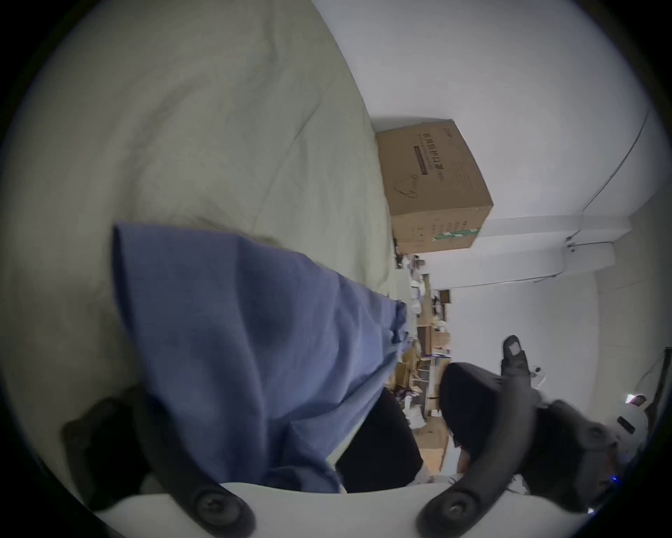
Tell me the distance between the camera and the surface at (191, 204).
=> 2.7 inches
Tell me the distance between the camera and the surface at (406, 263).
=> 38.4 inches
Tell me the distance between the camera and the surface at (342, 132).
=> 11.8 inches
